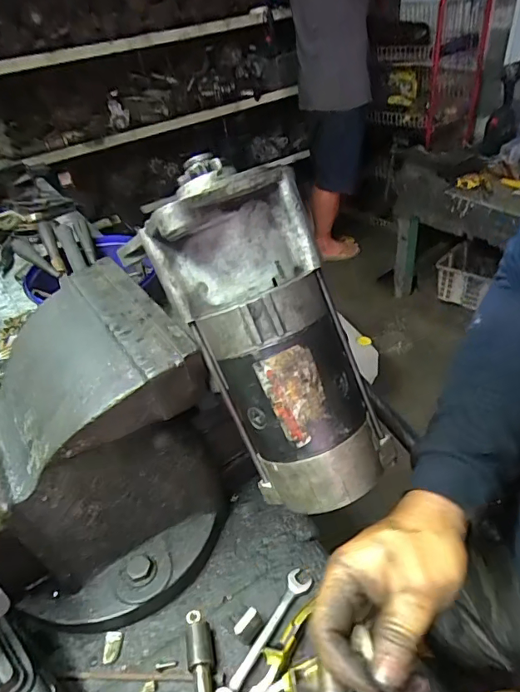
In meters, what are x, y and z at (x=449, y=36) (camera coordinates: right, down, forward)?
(0.858, -1.387, 2.203)

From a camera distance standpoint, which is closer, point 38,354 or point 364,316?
point 38,354

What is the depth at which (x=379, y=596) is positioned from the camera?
11.10 inches

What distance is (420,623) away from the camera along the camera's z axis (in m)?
0.264

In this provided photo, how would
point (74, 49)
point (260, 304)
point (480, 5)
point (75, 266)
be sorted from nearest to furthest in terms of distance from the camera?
point (260, 304) < point (75, 266) < point (74, 49) < point (480, 5)

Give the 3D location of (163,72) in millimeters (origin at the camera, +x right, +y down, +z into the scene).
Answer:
(-417, -1182, 2148)

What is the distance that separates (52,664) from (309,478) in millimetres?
361

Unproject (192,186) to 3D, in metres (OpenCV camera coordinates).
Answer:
(-0.042, -0.100, 0.306)

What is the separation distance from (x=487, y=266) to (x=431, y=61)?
99.9cm

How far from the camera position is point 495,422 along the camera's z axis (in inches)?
13.39

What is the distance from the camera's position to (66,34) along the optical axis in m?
1.848

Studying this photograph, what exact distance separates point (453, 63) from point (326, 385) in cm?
254.2

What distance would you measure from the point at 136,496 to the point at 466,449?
30.5 cm

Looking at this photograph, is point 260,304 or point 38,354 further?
point 38,354

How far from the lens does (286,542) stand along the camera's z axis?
1.690 feet

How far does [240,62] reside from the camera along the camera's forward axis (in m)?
2.389

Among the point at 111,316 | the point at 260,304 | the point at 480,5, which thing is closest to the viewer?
the point at 260,304

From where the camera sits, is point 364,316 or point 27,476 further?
point 364,316

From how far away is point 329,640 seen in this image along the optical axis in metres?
0.264

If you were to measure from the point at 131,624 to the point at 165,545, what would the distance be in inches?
3.17

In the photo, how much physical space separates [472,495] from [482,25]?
2590mm

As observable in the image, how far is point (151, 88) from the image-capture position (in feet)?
7.145

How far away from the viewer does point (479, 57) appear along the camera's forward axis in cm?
228.5
